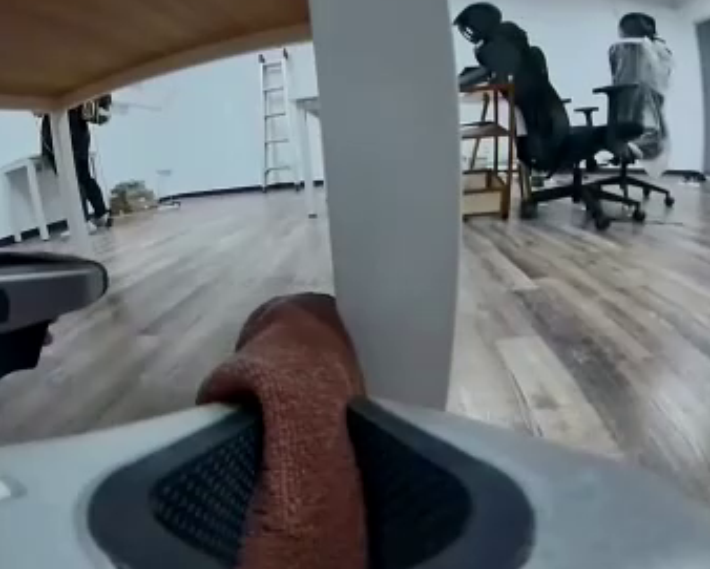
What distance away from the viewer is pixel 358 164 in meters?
0.115

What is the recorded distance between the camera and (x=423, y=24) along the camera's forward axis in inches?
3.58

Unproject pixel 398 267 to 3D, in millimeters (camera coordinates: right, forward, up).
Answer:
(18, 129, 7)

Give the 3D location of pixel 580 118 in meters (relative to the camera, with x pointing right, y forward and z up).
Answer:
(2.951, 3.305, 1.997)

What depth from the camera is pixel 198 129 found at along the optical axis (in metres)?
3.733

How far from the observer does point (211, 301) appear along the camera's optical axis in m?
0.835

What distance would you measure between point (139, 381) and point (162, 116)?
476.1 cm

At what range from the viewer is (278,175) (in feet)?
12.697

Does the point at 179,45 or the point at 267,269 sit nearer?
the point at 179,45

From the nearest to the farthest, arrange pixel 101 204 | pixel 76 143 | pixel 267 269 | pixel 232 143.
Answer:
pixel 267 269
pixel 76 143
pixel 101 204
pixel 232 143

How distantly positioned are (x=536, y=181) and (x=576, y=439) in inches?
80.99

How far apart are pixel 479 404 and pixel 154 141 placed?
4.948 metres

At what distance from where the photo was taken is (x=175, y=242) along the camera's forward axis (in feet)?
5.009

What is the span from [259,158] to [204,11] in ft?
11.861

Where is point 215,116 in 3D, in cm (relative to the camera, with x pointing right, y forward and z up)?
(-188.6, 365.8, 227.3)

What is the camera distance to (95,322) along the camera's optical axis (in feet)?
2.321

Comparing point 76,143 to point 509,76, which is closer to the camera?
point 509,76

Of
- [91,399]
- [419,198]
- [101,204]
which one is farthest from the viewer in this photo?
[101,204]

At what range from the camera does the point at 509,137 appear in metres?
1.296

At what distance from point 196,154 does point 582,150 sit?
4382 mm

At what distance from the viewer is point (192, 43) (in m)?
0.621

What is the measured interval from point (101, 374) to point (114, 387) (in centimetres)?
6.3

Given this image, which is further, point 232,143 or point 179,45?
point 232,143
